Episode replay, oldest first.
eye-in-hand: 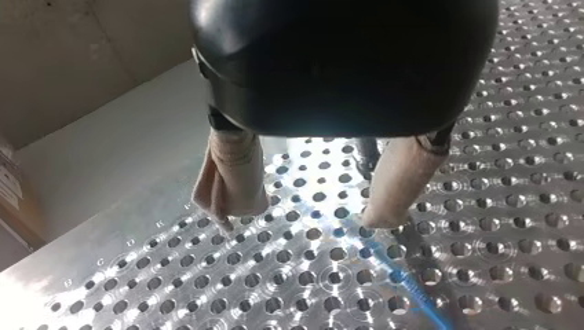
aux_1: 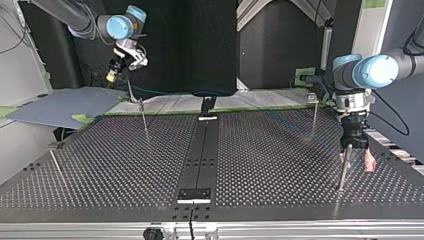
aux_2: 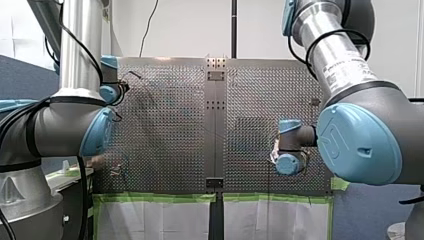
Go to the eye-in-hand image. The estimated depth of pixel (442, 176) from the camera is 22.8 cm.
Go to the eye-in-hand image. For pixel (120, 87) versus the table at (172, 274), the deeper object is pixel (120, 87).
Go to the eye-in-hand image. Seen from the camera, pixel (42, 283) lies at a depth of 24.6 cm.
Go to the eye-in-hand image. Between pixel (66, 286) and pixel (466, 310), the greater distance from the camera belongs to pixel (66, 286).
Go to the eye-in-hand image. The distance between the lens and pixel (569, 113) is 24.0 cm.
